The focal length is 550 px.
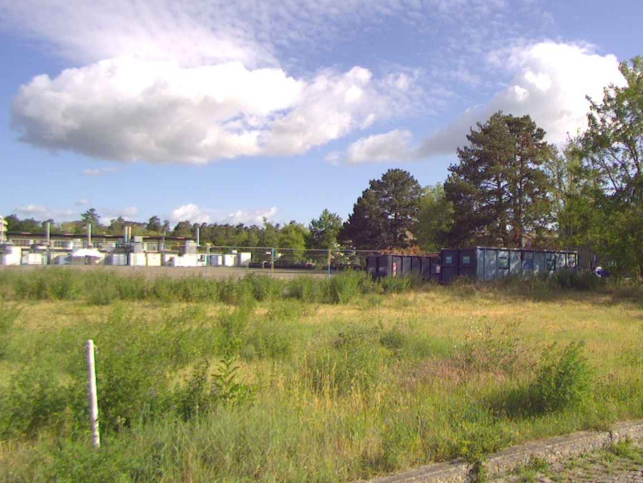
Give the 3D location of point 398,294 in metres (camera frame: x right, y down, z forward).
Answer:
(2.47, 1.62, 17.30)

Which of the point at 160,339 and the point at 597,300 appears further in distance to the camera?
the point at 597,300

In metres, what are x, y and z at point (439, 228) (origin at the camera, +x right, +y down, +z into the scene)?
(13.96, -1.39, 63.04)

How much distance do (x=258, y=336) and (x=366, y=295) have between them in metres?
7.56

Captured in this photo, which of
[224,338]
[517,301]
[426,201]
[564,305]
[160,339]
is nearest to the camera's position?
[160,339]

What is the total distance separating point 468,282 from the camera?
20.0 m

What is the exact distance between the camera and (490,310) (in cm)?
1438

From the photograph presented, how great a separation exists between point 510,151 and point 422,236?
2001cm

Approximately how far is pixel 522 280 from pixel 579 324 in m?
10.5

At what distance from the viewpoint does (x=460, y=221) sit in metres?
59.2

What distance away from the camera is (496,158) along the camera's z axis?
2416 inches

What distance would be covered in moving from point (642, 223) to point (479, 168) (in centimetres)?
3841

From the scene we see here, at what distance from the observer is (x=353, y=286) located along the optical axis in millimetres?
18196

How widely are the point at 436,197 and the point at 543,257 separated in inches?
2089

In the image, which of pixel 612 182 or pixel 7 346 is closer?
pixel 7 346

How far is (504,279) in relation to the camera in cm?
2065

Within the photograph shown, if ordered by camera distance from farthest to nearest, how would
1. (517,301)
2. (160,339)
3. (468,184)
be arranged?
(468,184) > (517,301) > (160,339)

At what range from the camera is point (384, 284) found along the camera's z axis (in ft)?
60.8

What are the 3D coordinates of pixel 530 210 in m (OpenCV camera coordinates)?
(22.12, -3.20, 55.58)

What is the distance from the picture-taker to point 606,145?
2237 centimetres

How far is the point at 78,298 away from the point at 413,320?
925 centimetres

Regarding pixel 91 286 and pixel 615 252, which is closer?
pixel 91 286

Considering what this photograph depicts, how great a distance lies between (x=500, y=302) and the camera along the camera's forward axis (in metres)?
16.2
